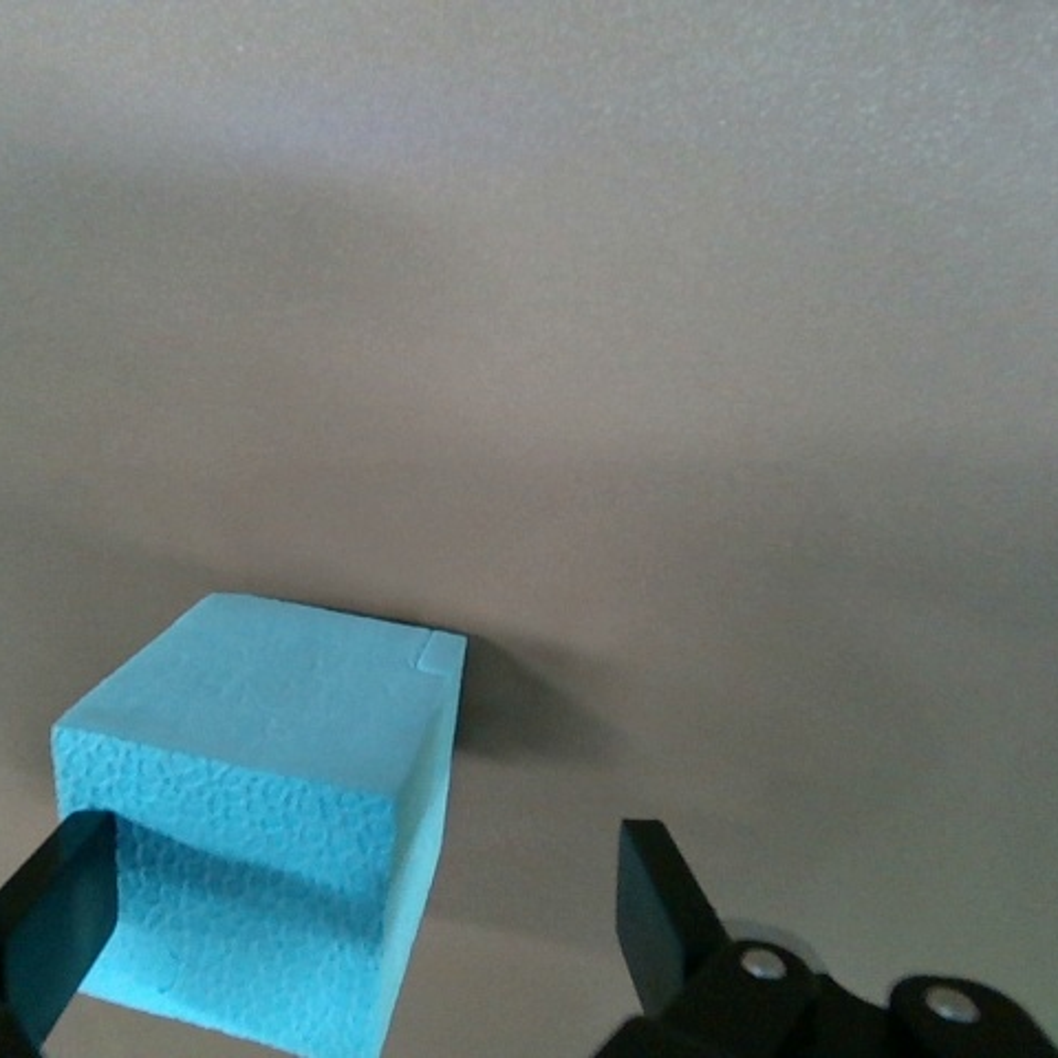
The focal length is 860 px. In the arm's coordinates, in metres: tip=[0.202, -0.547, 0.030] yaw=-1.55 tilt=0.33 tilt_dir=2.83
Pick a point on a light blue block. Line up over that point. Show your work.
Light blue block: at (267, 750)
Where the gripper would land: (369, 861)
Gap right in the picture ~ -0.012 m
Gap up in the picture ~ 0.036 m
Picture right, in the arm's axes = (cos(yaw), sin(yaw)) = (cos(-1.55), sin(-1.55)) = (0.021, -1.000)
Picture up, in the arm's axes = (-sin(yaw), cos(yaw)) = (1.000, 0.021)
Move = gap right * picture right + gap up * picture up = -0.012 * (0.021, -1.000) + 0.036 * (1.000, 0.021) = (0.036, 0.013) m
Goal = tip + move = (0.202, -0.547) + (0.036, 0.013) = (0.238, -0.534) m
Distance to move = sqrt(0.036**2 + 0.013**2) = 0.038 m
Lined up already (within 0.02 m)? 0.038 >= 0.02, so no
